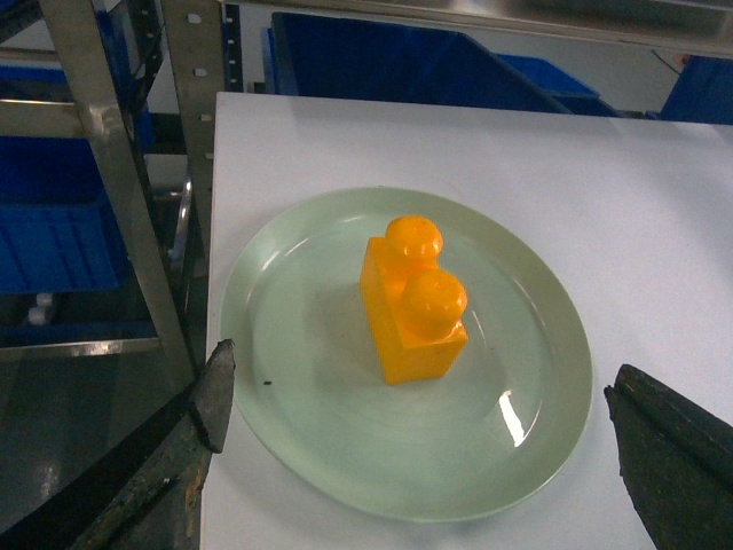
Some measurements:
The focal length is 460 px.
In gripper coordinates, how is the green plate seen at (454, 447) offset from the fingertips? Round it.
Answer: 1 inch right, 4 inches down, 3 inches forward
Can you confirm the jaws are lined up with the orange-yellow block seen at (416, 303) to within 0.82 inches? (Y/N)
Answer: N
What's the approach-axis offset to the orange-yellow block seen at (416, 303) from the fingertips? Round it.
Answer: 3 inches
